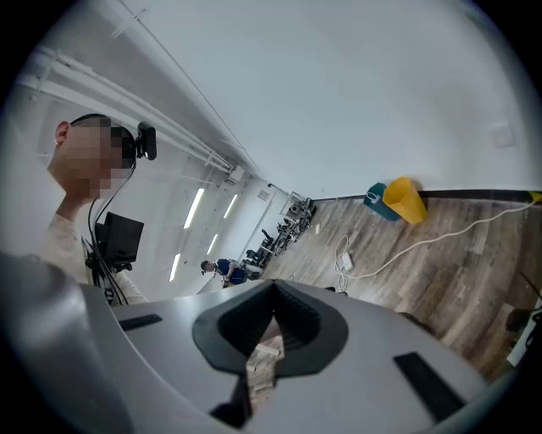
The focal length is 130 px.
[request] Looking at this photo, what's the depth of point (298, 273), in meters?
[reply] 2.372 meters
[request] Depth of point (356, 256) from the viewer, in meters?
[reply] 1.150 meters
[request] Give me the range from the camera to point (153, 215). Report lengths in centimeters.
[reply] 281.8 centimeters
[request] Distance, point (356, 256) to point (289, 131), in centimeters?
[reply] 144.0 centimeters
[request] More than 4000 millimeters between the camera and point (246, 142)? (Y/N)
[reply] N
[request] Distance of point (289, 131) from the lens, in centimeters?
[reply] 112.5 centimeters
